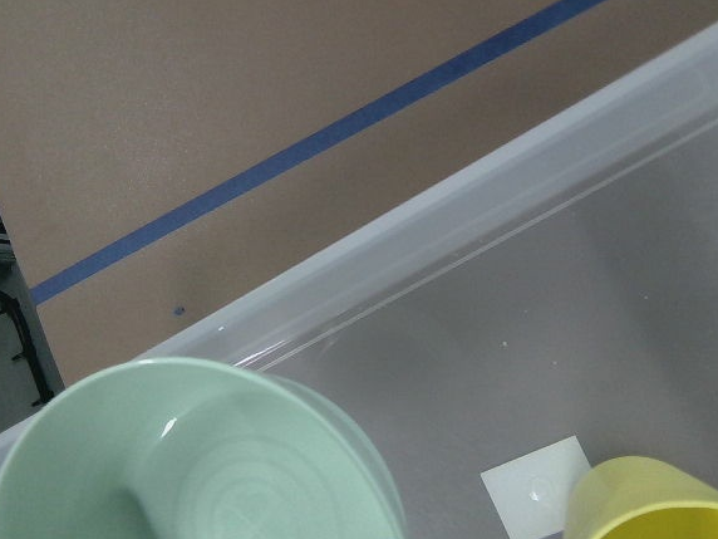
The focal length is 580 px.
Query: please estimate depth for the bowl at column 178, row 481
Measure in centimeters. Reply in plain English.
Result: The scene depth at the bowl at column 178, row 481 is 20.8 centimetres.
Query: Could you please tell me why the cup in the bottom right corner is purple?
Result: It's actually yellow, not purple.
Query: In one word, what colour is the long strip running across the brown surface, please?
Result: Blue
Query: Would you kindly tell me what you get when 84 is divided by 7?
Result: It's 12
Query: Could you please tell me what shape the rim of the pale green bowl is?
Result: The rim of the bowl is round.
Query: Measured from the camera, is point column 544, row 457 farther than point column 235, row 442? Reply YES or NO.
Result: YES
